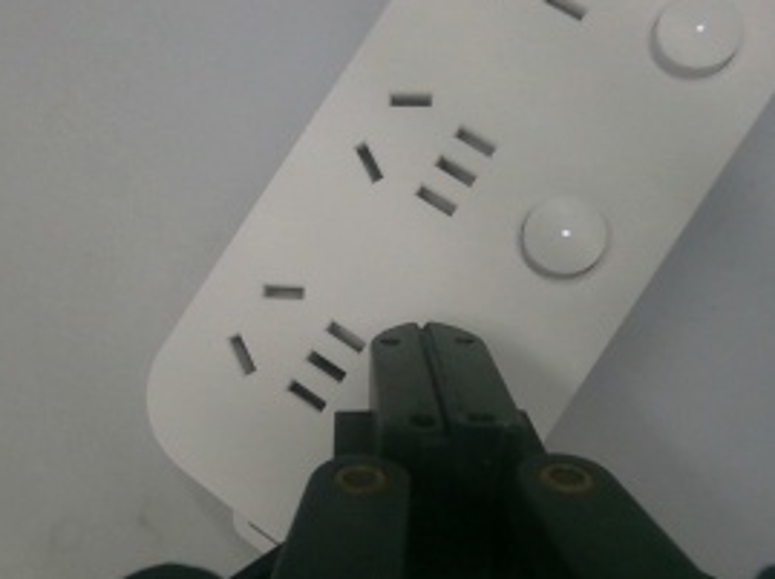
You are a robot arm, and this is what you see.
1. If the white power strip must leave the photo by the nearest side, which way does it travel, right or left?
right
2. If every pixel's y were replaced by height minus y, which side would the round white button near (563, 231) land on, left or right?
right
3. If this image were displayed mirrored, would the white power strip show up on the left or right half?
left
